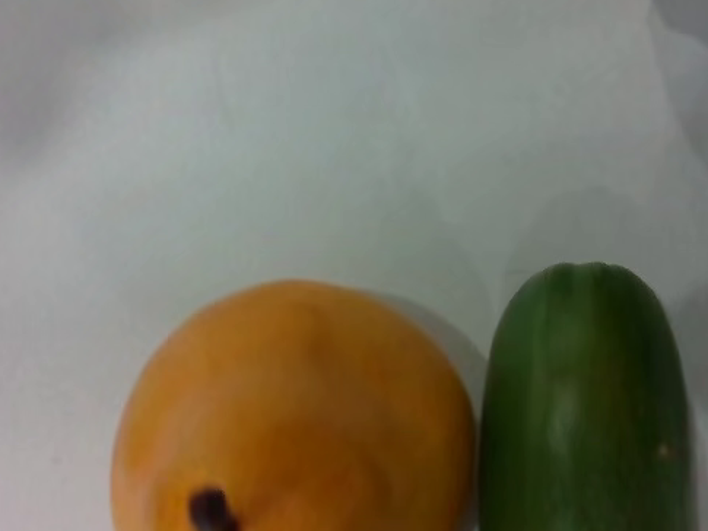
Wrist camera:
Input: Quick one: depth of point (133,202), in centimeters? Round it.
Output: 22
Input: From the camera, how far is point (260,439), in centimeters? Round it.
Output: 14
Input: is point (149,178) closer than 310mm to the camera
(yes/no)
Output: Yes
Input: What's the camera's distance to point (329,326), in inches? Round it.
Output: 6
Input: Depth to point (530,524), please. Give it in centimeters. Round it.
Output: 16
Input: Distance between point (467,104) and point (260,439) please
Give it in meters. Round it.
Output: 0.11
